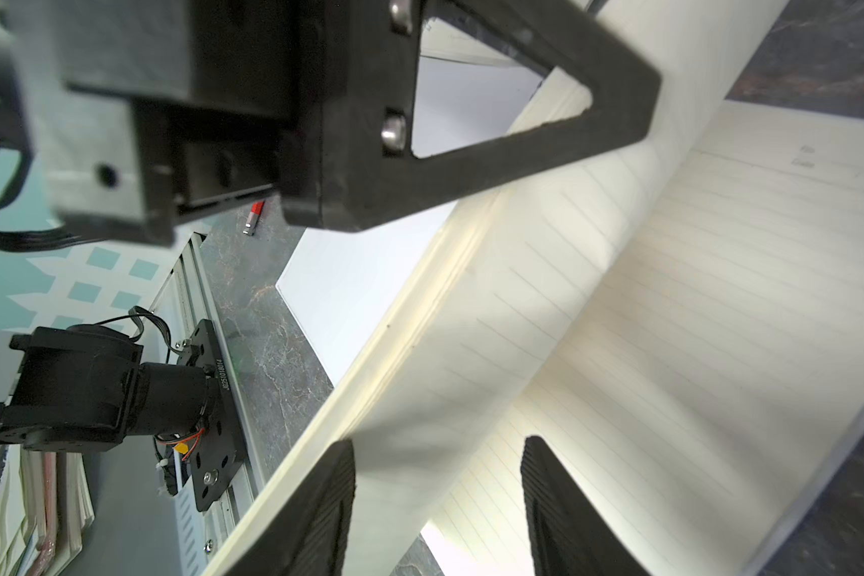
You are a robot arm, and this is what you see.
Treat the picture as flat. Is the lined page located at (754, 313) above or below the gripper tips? above
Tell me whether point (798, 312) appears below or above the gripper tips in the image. above
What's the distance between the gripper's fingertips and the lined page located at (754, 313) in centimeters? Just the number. 13.9
